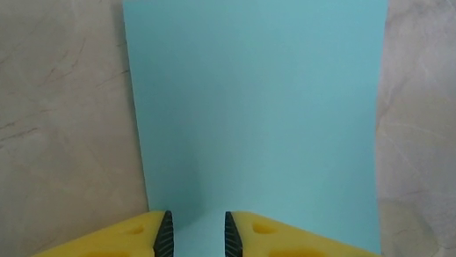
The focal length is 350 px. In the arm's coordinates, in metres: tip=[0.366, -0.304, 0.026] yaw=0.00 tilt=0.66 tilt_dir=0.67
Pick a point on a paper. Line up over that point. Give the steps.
Paper: at (256, 84)
Going straight down, the gripper lands at: (189, 222)
Error right in the picture ≈ 0.022 m
Error up in the picture ≈ 0.038 m
Picture right, in the arm's axes = (cos(yaw), sin(yaw)) = (cos(0.00), sin(0.00)) = (1.000, 0.000)
Picture up, in the arm's axes = (-sin(yaw), cos(yaw)) = (0.000, 1.000)
Move = error right × picture right + error up × picture up = 0.022 × (1.000, 0.000) + 0.038 × (0.000, 1.000) = (0.022, 0.038) m
Goal = tip + move = (0.366, -0.304) + (0.022, 0.038) = (0.388, -0.266) m
Length of the move = √(0.022² + 0.038²) = 0.044 m
Already lined up (within 0.02 m)? 0.044 ≥ 0.02, so no
